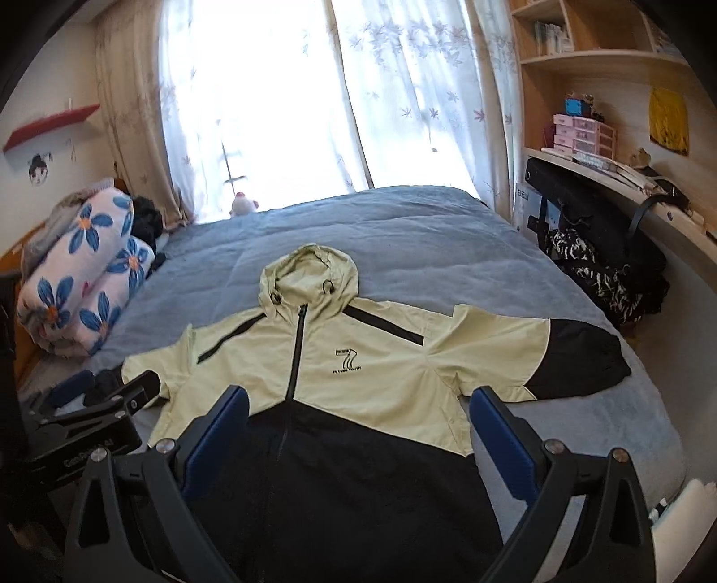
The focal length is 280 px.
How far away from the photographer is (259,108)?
1071 mm

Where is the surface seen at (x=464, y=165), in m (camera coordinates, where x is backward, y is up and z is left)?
(-1.179, 0.720, -0.532)

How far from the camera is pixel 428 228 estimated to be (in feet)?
2.861

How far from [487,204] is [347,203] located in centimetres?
70.9

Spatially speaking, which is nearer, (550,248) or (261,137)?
(550,248)

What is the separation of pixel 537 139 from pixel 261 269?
1348mm

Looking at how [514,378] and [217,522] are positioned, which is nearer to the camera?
[217,522]

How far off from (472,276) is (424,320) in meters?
0.216

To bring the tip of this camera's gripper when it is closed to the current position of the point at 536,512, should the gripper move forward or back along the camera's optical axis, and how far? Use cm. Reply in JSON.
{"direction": "back", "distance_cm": 8.7}

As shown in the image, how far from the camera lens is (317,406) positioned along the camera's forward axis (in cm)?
41.9

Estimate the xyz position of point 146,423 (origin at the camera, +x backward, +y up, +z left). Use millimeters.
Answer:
(-401, -237, 439)

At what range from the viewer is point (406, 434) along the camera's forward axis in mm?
359

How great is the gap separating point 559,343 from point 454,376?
0.244 meters

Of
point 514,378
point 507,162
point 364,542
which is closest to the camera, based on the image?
point 364,542

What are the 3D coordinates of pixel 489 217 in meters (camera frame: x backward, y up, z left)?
(-0.909, 0.340, -0.486)

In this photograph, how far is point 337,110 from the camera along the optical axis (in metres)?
1.047

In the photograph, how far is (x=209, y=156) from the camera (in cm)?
120.1

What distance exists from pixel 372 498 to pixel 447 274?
0.553 m

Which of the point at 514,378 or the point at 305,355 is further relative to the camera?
the point at 305,355

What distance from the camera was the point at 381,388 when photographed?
0.434m

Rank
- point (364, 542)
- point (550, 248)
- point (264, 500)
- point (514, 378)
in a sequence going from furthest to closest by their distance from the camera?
point (550, 248) > point (514, 378) > point (264, 500) > point (364, 542)

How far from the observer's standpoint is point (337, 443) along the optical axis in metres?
0.356

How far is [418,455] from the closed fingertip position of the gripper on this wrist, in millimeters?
260

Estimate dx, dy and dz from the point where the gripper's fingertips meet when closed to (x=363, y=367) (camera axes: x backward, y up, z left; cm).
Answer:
(-34.7, -6.7, -0.6)

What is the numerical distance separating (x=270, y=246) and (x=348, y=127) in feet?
2.356

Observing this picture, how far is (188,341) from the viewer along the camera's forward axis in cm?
55.1

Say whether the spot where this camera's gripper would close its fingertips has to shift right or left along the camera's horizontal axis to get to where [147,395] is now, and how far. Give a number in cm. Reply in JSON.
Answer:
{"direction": "left", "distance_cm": 14.0}
